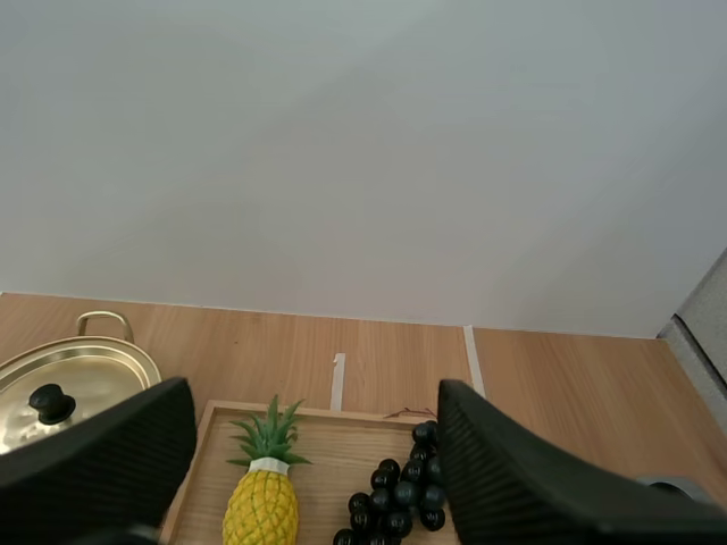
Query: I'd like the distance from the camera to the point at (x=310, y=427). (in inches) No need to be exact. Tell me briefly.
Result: About 18 in from the camera.
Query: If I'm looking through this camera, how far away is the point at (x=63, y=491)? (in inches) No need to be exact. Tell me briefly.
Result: Roughly 3 in.
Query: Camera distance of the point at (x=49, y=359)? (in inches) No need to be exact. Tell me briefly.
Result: Roughly 16 in.
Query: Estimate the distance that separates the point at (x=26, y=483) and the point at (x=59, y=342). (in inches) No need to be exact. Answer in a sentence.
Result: It comes to 17 in.
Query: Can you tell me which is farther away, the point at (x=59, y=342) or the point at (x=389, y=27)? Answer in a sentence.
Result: That would be the point at (x=59, y=342).
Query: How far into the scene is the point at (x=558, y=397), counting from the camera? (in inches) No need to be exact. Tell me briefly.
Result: 20 in or so.
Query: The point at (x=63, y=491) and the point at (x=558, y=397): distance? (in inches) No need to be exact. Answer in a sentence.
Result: It comes to 20 in.
